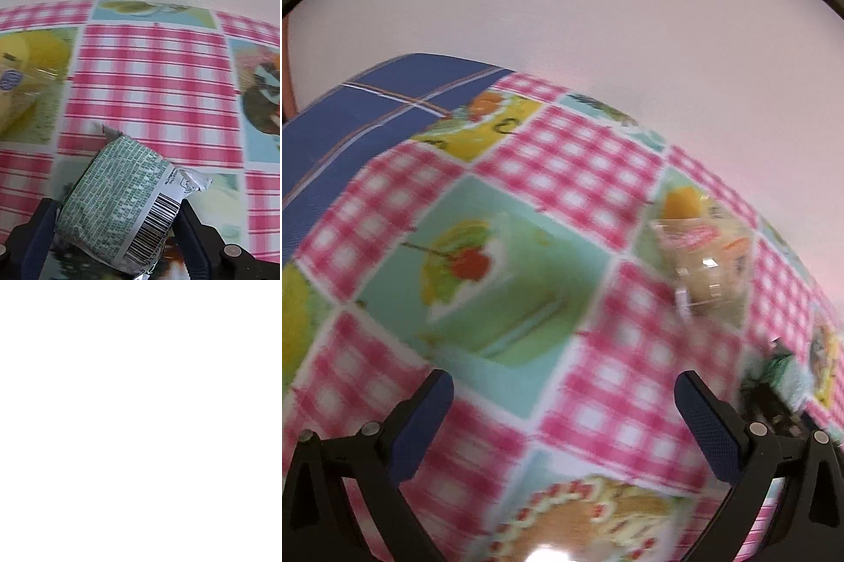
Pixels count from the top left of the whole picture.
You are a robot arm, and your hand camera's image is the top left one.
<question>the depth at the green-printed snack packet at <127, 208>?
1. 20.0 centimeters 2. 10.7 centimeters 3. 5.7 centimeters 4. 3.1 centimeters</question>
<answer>2</answer>
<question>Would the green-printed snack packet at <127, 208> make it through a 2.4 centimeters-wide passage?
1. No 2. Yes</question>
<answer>1</answer>
